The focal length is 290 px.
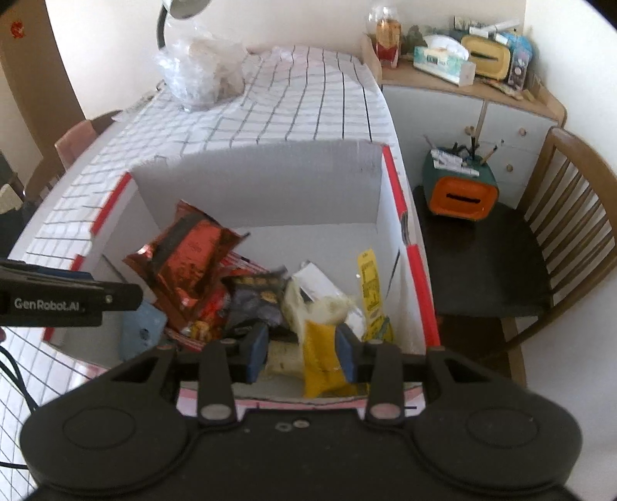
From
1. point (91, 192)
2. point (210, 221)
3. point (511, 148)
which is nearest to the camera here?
point (210, 221)

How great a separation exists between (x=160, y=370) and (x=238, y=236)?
0.190 m

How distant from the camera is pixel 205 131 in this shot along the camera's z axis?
483mm

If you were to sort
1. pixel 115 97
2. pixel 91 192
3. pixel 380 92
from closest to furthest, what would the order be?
pixel 91 192, pixel 380 92, pixel 115 97

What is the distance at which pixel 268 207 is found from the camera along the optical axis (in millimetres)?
319

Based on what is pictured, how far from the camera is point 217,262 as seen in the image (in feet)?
0.776

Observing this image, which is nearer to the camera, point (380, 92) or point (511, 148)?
point (380, 92)

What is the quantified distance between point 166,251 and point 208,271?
1.55 inches

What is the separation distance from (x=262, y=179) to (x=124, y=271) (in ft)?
0.591

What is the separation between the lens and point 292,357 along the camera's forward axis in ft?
0.670

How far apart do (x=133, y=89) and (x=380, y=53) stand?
979 millimetres

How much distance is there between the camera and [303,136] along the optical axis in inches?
18.34

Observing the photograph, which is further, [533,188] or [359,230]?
[533,188]

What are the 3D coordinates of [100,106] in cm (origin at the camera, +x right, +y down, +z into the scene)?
(-93.4, -71.8, 93.1)

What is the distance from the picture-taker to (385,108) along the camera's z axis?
50.8 cm

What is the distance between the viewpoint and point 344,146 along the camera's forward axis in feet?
0.831

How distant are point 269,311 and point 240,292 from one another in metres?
0.026

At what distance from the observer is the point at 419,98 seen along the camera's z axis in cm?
59.1

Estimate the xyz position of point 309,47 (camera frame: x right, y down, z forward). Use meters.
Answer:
(0.020, -0.726, 0.769)

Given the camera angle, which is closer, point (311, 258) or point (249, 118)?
point (311, 258)

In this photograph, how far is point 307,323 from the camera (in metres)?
0.195

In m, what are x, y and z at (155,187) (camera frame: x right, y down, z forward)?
(-0.170, -0.087, 0.292)

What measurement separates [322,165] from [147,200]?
0.213 m
